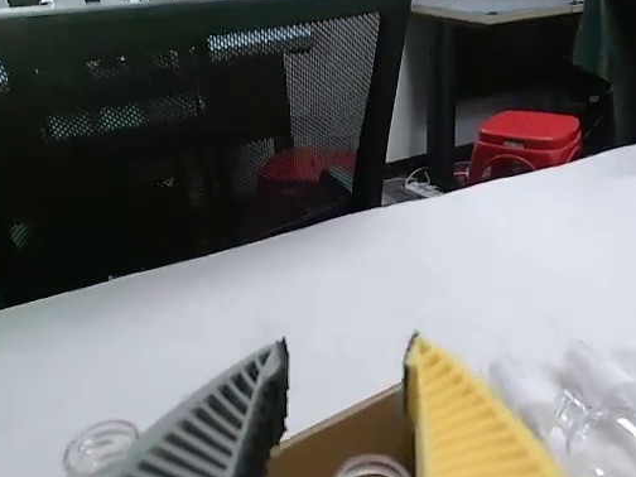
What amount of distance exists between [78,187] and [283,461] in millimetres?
428

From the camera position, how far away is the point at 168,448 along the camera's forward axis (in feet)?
0.296

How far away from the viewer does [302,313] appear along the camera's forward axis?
42.2 cm

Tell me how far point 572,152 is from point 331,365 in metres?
1.618

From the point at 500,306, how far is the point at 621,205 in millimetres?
174

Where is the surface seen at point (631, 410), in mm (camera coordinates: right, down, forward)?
(163, 90, 294)

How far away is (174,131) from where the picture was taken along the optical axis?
58.0cm

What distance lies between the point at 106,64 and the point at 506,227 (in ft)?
1.239

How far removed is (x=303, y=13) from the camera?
1.810 feet

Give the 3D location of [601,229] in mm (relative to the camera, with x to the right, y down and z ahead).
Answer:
(225, -8, 448)

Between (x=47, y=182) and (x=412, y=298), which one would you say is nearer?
(x=412, y=298)

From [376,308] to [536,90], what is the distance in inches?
94.35

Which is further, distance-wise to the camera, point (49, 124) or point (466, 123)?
point (466, 123)

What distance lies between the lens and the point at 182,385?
1.237 ft

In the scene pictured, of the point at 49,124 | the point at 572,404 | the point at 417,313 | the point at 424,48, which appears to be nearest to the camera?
the point at 572,404

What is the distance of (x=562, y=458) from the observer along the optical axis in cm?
27.4

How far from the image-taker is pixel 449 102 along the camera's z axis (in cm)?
229.6

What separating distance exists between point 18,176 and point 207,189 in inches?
7.12

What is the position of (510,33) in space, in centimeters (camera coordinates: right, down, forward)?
(79.2, -84.4, 233.6)

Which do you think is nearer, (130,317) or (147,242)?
(130,317)

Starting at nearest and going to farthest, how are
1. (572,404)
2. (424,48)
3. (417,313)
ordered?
(572,404) → (417,313) → (424,48)

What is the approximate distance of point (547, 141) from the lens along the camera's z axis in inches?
67.32

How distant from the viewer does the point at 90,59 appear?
50.4cm
